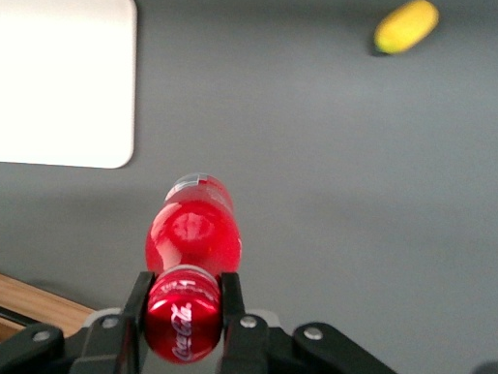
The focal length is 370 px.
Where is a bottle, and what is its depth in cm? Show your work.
Position in the image: (192, 239)
Endpoints: (148, 268), (237, 268)
Span in pixels = 237 − 148 = 89 px
Physical span ≈ 4.1 cm
Distance = focal length × physical span ÷ span in pixels = 370 × 4.1 ÷ 89 = 17.0 cm
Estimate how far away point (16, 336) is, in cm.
10.1
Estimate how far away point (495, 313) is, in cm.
61.4
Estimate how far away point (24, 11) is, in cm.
55.4
